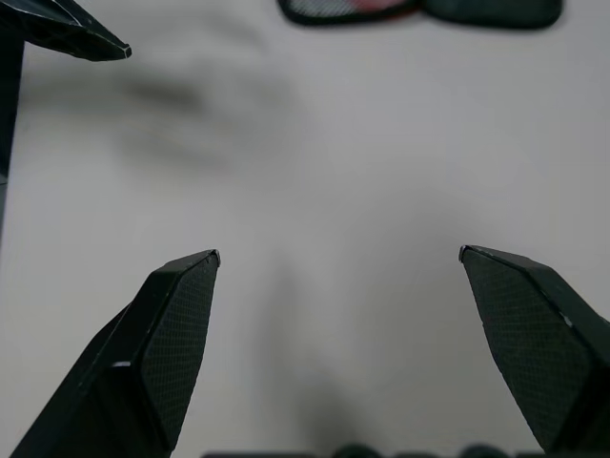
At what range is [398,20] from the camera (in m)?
0.273

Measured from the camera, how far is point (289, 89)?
23.0 cm

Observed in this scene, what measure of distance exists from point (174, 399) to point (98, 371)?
0.019m

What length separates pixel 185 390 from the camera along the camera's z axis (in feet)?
0.253

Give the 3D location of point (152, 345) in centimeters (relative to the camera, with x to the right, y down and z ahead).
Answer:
(-2.5, 2.0, 6.3)

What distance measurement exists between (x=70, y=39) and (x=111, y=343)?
0.156 metres

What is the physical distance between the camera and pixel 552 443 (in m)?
0.066

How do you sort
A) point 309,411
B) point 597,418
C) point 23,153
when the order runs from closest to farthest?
point 597,418, point 309,411, point 23,153

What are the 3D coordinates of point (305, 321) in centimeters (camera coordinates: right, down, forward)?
(0.2, 3.6, 14.7)

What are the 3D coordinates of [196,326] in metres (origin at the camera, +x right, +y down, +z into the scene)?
(-0.023, 0.022, 0.084)

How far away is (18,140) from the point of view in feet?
0.693

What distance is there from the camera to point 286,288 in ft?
0.501

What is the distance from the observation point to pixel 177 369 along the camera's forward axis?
0.238ft

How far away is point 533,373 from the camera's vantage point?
0.072m

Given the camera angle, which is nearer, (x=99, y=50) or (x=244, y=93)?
(x=99, y=50)

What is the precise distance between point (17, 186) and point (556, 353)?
0.238 metres

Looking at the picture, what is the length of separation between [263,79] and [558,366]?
0.217 metres

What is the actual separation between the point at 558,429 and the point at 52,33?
0.696 ft

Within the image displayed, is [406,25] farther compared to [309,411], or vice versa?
[406,25]

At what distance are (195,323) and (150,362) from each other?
0.021m

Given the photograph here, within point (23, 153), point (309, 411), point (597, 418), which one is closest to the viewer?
point (597, 418)

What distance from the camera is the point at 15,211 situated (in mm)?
188
